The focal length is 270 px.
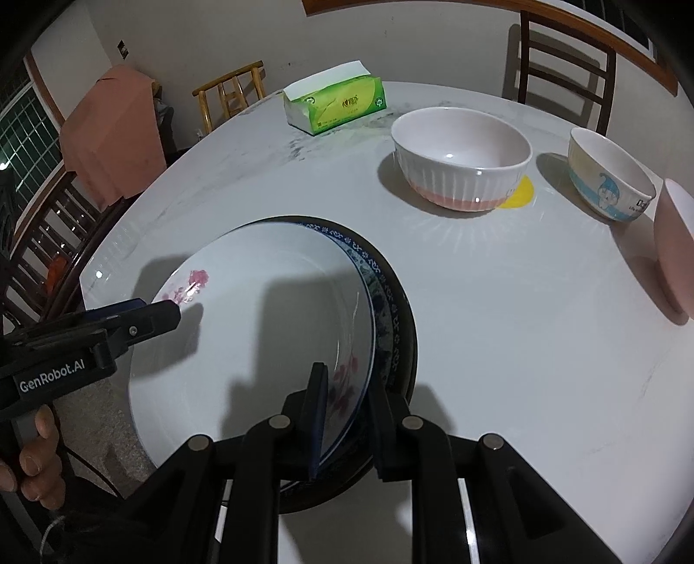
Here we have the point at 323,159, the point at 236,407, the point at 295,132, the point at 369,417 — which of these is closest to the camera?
the point at 369,417

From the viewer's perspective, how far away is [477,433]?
0.121 metres

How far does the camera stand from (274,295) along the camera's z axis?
17.6cm

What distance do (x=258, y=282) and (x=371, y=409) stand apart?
0.425 ft

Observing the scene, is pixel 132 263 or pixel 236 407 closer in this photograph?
pixel 236 407

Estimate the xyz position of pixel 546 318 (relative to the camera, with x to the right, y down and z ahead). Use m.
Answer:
(0.137, 0.012, 0.141)

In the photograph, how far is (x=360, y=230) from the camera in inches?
8.31

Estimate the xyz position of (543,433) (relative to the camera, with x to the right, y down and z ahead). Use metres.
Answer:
(0.117, 0.078, 0.108)

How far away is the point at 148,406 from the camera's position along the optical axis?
5.22 inches

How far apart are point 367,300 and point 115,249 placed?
0.463 meters

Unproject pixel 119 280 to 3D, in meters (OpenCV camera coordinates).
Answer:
(-0.313, -0.027, 0.275)

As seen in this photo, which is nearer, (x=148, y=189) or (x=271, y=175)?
(x=271, y=175)

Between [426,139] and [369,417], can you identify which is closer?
[369,417]

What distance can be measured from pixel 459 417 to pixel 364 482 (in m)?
0.064

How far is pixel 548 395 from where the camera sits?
118 millimetres

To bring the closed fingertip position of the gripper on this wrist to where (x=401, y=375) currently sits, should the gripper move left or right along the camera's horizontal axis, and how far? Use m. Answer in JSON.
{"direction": "right", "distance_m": 0.027}

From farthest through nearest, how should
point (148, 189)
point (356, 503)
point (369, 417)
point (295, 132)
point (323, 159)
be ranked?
point (148, 189) → point (295, 132) → point (323, 159) → point (356, 503) → point (369, 417)

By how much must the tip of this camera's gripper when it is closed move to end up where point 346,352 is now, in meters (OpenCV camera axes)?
(0.001, -0.010, 0.006)

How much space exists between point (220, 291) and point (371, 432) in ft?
0.511

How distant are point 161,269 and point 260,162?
191mm

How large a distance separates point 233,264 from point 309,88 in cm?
29.4

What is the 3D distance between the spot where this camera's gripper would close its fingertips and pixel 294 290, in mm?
68

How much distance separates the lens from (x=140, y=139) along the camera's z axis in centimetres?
127.2

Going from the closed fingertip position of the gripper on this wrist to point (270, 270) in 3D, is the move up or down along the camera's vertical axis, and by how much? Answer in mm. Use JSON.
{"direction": "up", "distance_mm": 57}

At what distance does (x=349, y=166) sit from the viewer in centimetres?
26.4

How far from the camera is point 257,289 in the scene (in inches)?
7.16

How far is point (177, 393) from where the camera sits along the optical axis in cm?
15.0
